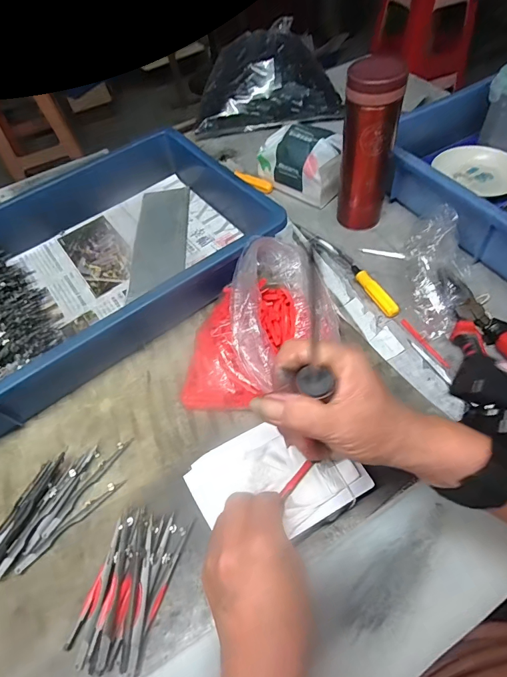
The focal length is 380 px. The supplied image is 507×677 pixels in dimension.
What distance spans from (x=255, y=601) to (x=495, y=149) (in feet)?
2.136

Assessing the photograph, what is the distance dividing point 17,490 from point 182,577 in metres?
0.184

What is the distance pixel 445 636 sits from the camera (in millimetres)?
268

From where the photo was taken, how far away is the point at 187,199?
0.581 meters

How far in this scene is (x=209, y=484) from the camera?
0.325 metres

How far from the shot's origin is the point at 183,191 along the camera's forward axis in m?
0.592

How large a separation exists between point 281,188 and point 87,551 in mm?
522

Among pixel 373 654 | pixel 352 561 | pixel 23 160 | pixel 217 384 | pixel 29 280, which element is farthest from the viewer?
pixel 23 160

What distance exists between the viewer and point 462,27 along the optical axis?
1.746m

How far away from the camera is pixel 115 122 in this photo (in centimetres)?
210.1

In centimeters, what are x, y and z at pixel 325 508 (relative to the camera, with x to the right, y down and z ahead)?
(5.7, 13.5, 30.0)

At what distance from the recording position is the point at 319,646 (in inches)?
10.48

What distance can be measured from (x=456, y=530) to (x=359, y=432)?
0.163 meters

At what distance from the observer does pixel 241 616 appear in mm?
224

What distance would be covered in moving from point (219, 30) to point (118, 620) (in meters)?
2.698

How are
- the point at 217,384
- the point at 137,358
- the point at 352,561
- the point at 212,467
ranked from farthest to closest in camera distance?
the point at 137,358 → the point at 217,384 → the point at 212,467 → the point at 352,561

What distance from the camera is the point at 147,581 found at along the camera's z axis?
0.301 m

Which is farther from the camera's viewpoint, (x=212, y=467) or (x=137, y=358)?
(x=137, y=358)

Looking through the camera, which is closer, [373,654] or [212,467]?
[373,654]

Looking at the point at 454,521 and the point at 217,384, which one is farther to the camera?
the point at 217,384

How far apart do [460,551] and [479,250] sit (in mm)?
334

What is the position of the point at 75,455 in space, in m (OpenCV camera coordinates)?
(-0.175, 0.115, 0.373)

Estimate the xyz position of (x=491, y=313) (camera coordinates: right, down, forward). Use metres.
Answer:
(0.266, -0.028, 0.425)
